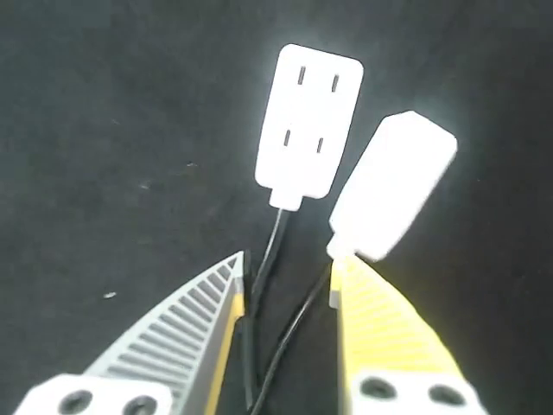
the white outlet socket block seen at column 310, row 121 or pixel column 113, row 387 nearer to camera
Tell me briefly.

Pixel column 113, row 387 is the nearer one.

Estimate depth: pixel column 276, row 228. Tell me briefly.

Close to 16.1 centimetres.

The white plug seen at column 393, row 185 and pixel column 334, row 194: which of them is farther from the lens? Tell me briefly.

That's pixel column 334, row 194.

